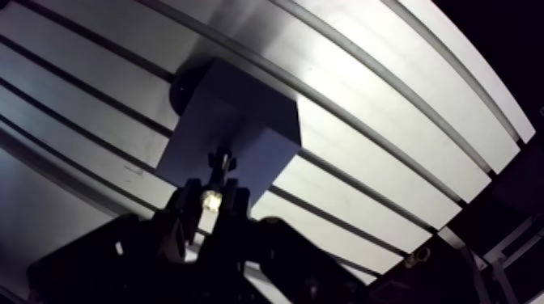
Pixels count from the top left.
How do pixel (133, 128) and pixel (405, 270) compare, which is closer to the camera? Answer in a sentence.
When pixel (133, 128) and pixel (405, 270) are compared by distance to the camera, the closer is pixel (133, 128).
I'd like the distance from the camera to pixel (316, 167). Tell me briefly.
The z-distance from the camera to pixel (316, 167) is 28.7 centimetres.
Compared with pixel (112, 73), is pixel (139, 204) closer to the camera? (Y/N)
N
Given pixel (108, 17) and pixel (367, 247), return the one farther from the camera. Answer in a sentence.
Out of pixel (108, 17) and pixel (367, 247), the one further from the camera is pixel (367, 247).
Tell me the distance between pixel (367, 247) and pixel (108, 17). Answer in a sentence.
The vector from pixel (367, 247) to pixel (108, 17) has a length of 36.1 centimetres.
